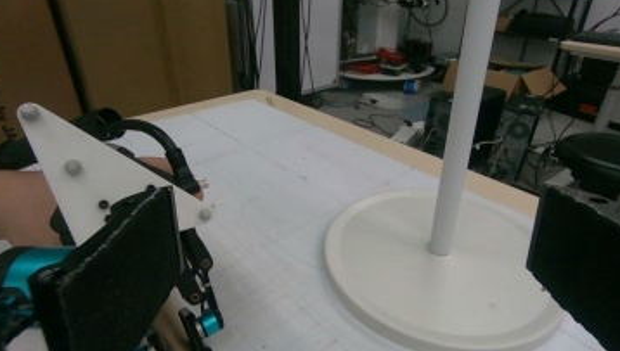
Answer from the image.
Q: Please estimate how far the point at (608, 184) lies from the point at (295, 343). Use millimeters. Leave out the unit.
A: 1043
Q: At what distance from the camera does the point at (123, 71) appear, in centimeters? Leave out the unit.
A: 186.2
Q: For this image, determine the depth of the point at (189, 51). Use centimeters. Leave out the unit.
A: 204.8
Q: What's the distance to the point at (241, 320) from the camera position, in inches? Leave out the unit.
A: 11.1
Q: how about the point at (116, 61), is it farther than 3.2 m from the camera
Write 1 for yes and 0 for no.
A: 0
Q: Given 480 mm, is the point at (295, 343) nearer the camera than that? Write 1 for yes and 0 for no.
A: 1
